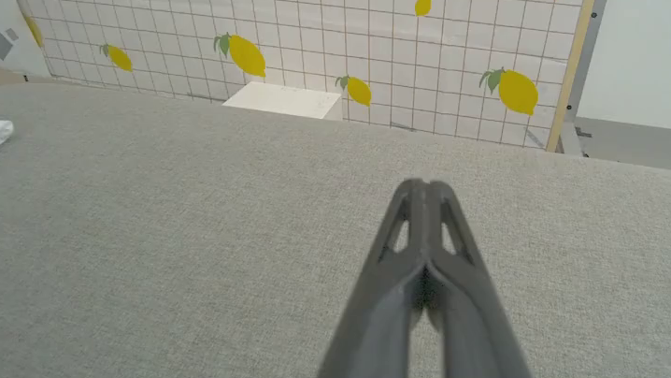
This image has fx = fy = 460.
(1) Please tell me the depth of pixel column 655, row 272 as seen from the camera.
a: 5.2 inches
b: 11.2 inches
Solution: b: 11.2 inches
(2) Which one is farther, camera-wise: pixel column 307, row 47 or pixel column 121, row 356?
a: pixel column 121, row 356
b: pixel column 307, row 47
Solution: b: pixel column 307, row 47
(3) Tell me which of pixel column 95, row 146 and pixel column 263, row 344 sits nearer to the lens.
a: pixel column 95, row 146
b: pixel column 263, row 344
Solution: b: pixel column 263, row 344
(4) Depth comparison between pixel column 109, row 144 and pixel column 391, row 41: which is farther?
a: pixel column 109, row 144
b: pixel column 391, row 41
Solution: b: pixel column 391, row 41
